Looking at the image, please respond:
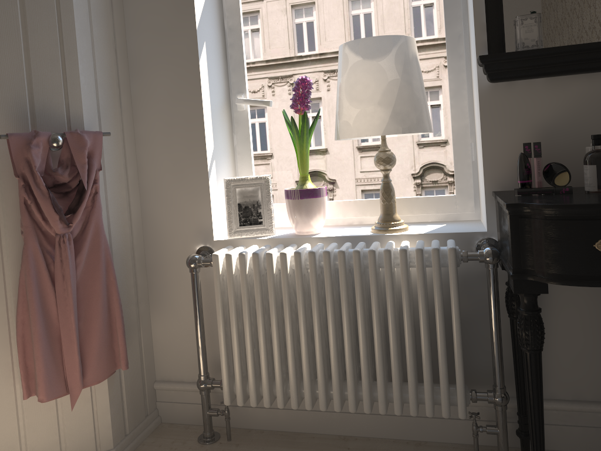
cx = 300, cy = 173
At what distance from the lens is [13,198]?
5.20 feet

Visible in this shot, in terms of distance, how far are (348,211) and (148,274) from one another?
80 cm

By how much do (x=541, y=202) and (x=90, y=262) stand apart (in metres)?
1.35

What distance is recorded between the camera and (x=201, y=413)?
76.3 inches

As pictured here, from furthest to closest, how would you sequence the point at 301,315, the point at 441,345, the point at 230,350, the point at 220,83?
the point at 220,83
the point at 230,350
the point at 301,315
the point at 441,345

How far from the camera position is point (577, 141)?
1570 millimetres

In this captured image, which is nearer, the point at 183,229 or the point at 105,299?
the point at 105,299

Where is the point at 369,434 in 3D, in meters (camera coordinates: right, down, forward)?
(0.24, 0.89, 1.78)

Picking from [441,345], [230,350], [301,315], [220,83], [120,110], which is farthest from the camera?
[220,83]

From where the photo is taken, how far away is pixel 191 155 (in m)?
1.91

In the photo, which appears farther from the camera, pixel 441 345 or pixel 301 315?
pixel 301 315

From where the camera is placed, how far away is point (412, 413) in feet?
5.19

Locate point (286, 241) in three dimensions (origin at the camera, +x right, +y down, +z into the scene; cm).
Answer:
(-5, 24, 183)

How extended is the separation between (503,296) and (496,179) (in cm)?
37

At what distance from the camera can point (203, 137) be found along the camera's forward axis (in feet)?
6.20

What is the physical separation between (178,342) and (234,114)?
913 millimetres

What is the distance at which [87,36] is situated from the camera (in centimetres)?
173

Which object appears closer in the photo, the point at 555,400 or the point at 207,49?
the point at 555,400

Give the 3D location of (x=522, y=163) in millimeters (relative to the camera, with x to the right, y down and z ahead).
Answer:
(643, -28, 1500)

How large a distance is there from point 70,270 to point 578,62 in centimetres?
165

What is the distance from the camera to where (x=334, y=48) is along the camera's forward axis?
2.00 meters

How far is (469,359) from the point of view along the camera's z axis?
1689mm

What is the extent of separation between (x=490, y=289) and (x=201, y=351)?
994 millimetres
